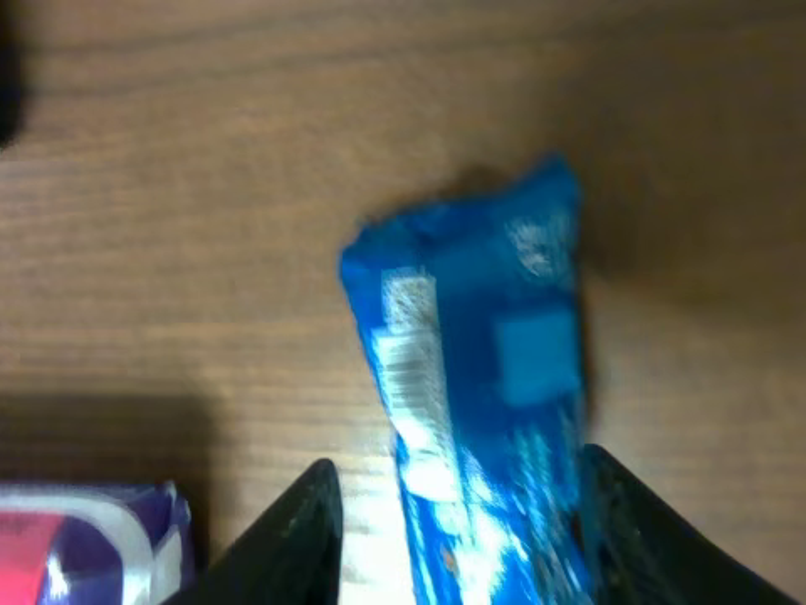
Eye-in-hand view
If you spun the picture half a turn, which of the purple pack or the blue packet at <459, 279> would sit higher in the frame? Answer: the purple pack
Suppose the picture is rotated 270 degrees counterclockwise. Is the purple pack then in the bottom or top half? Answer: top
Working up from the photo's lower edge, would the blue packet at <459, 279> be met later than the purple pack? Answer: yes
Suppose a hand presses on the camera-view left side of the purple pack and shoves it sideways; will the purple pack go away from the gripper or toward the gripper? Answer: toward the gripper
